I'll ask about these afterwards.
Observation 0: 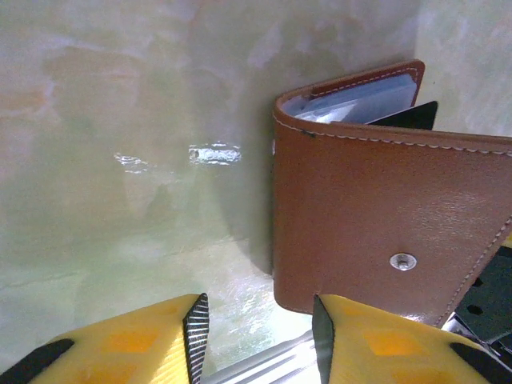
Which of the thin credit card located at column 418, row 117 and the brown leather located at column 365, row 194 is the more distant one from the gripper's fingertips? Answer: thin credit card
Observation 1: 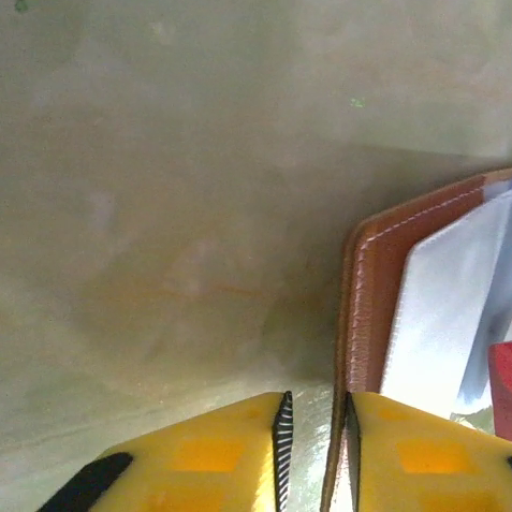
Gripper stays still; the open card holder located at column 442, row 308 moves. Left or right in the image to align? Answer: left
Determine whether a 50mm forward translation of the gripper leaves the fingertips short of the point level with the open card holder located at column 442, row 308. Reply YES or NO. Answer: NO.
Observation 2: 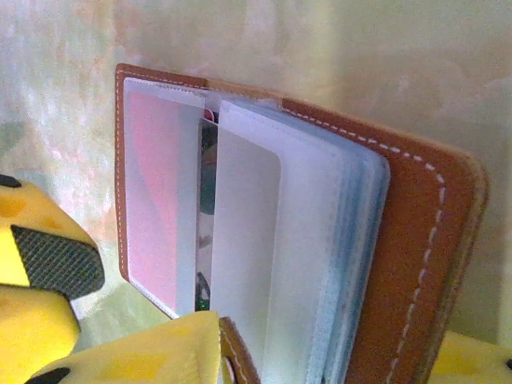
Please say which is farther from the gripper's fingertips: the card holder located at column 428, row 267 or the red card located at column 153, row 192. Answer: red card
